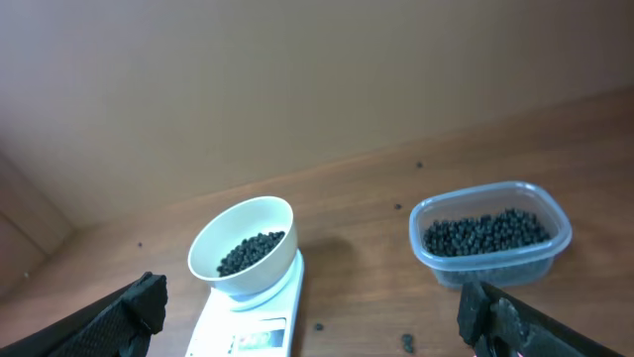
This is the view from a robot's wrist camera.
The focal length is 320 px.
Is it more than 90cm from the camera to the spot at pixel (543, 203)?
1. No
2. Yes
1.
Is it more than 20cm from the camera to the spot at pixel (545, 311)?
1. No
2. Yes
2.
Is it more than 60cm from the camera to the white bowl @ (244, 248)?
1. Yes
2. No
2.
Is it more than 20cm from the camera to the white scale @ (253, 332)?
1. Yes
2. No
1.
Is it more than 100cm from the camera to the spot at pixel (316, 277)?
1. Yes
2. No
2.
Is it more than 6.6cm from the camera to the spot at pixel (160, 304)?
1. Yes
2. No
1.
